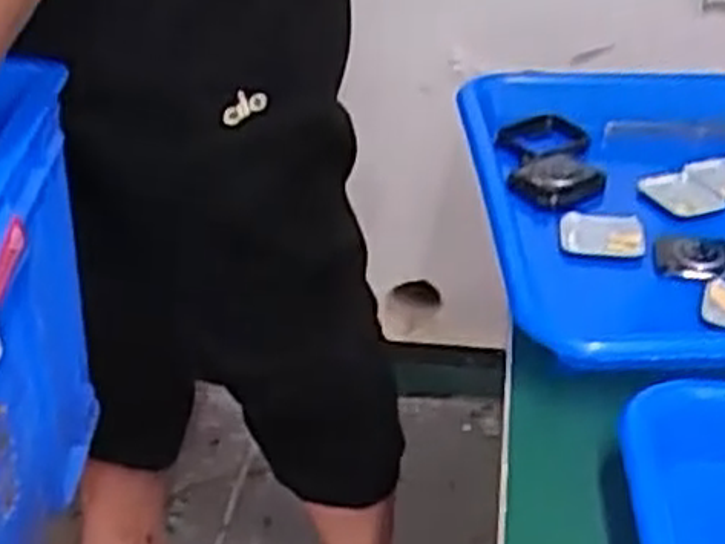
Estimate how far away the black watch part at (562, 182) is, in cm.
56.4
